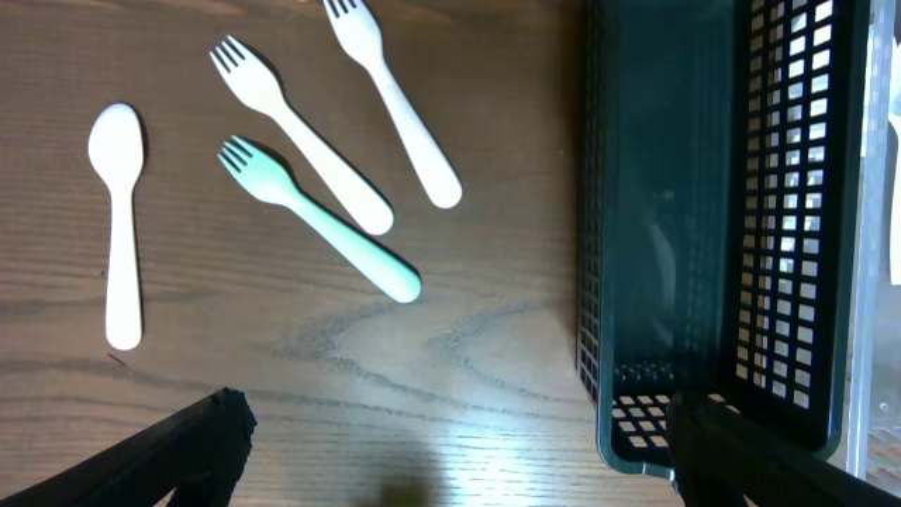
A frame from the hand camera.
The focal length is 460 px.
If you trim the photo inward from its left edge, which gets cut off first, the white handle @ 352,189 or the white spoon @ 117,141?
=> the white spoon
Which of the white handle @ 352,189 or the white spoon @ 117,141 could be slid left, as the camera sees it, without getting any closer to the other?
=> the white spoon
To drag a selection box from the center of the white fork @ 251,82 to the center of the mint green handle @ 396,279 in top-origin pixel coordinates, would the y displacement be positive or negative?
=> positive
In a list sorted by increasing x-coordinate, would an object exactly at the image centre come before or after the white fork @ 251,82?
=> after
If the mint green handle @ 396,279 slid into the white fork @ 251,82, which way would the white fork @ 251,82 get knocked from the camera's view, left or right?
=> left
